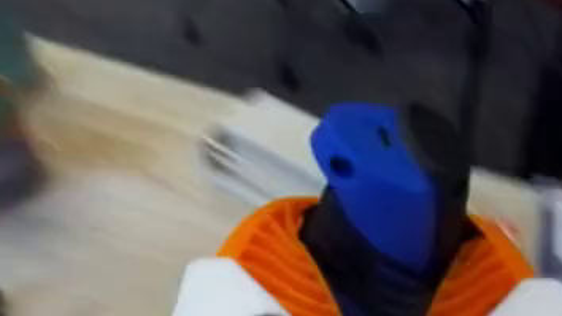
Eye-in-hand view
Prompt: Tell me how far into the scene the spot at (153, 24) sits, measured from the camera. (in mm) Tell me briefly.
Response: The spot at (153, 24) has a depth from the camera of 2817mm.

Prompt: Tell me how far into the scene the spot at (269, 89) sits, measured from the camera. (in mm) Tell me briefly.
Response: The spot at (269, 89) has a depth from the camera of 2391mm.

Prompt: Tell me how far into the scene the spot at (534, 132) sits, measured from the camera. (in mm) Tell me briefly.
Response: The spot at (534, 132) has a depth from the camera of 1567mm.

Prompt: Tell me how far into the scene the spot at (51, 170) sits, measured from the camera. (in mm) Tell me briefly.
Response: The spot at (51, 170) has a depth from the camera of 704mm.

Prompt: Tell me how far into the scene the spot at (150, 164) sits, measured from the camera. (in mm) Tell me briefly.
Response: The spot at (150, 164) has a depth from the camera of 707mm.

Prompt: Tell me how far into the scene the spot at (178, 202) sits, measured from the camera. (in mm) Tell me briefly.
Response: The spot at (178, 202) has a depth from the camera of 658mm.

